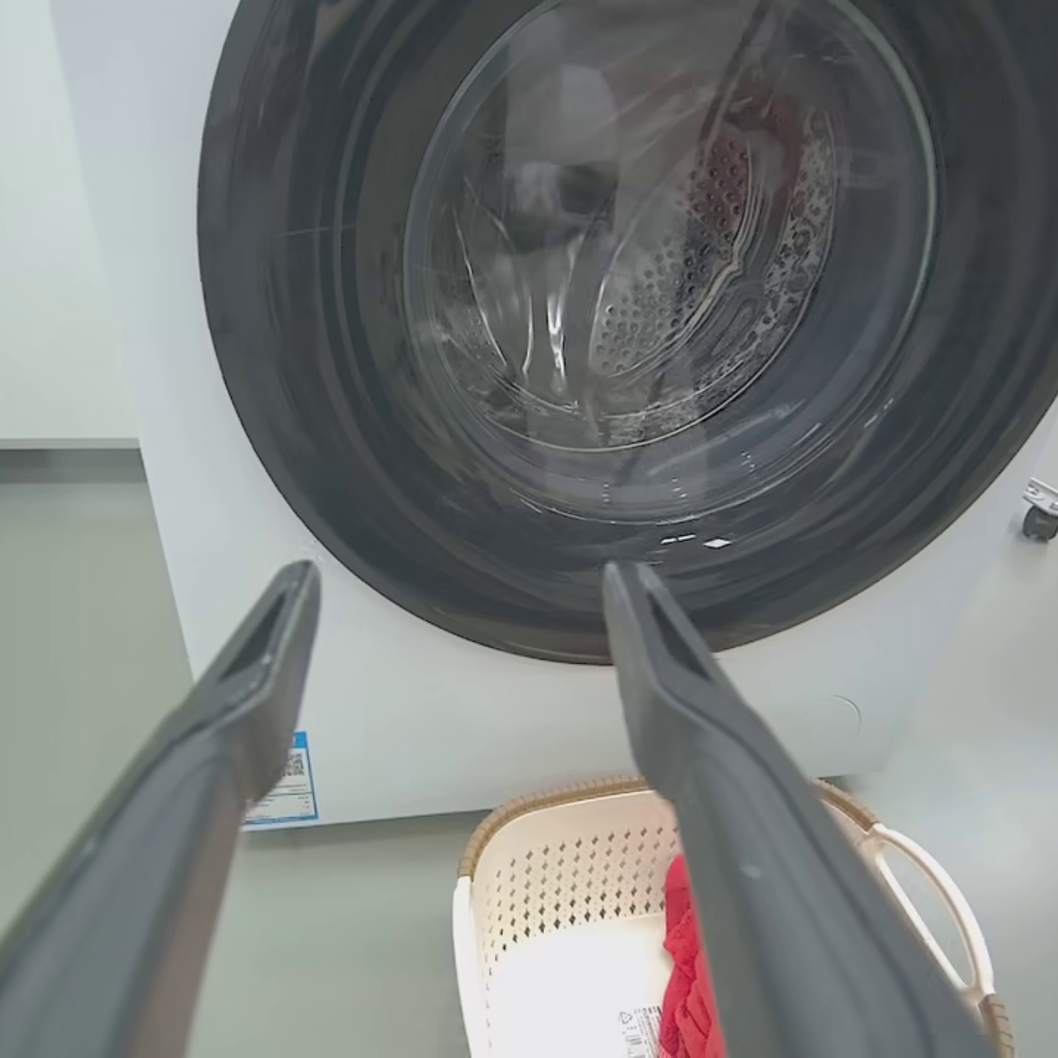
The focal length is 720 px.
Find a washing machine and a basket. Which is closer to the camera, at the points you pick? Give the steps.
Washing machine: at (604, 281), depth: about 44.4 cm
Basket: at (557, 901), depth: about 55.2 cm
Compare the depths: 44.4 < 55.2
Closer to the camera: washing machine
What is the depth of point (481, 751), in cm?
61.5
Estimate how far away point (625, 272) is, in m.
0.442
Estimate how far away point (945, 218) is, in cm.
39.3
